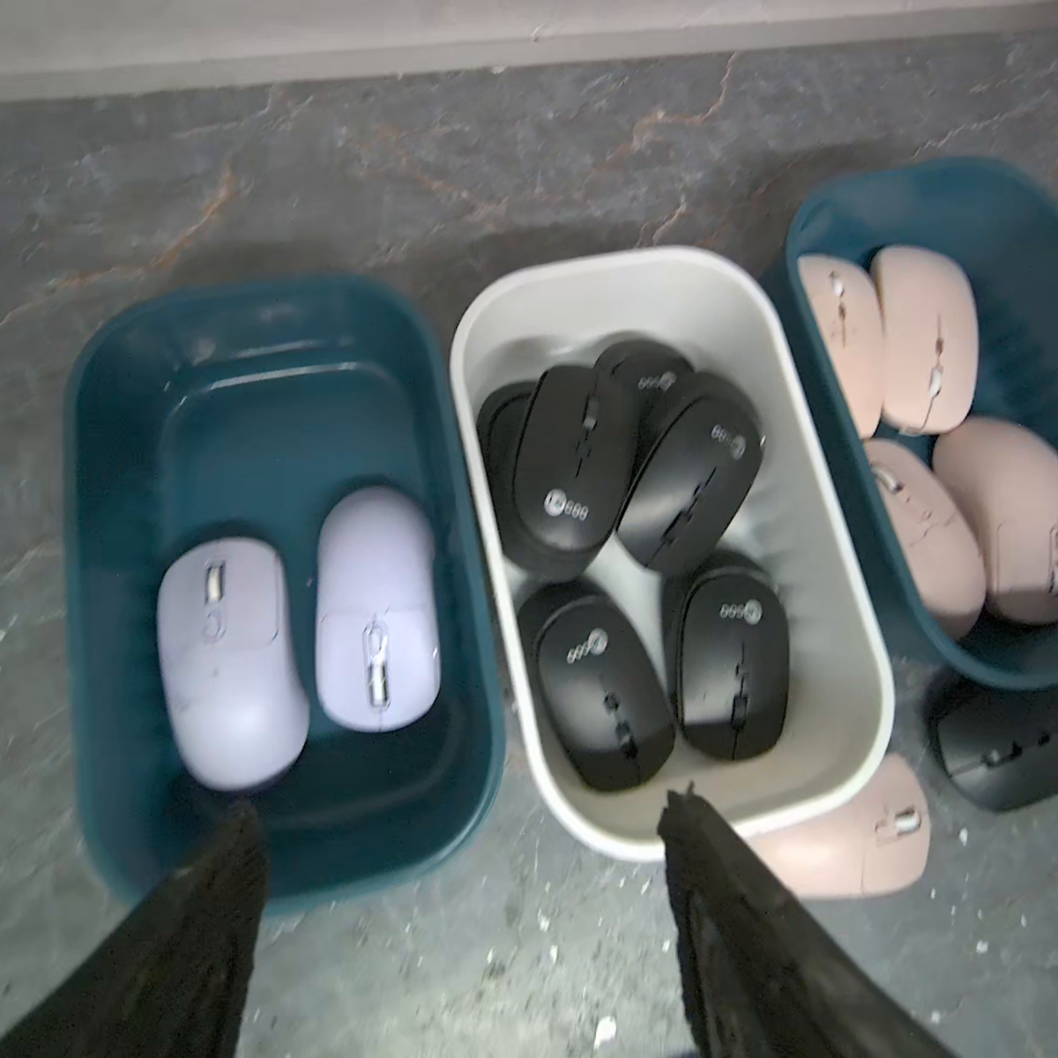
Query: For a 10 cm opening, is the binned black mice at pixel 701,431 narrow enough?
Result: Yes
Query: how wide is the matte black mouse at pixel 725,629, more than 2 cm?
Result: Yes
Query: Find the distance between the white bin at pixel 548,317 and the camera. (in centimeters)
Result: 31.0 cm
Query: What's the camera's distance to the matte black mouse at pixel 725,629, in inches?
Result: 11.2 in
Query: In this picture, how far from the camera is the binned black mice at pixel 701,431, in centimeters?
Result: 27.7 cm
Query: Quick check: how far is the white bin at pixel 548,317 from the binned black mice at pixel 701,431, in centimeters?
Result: 9.5 cm
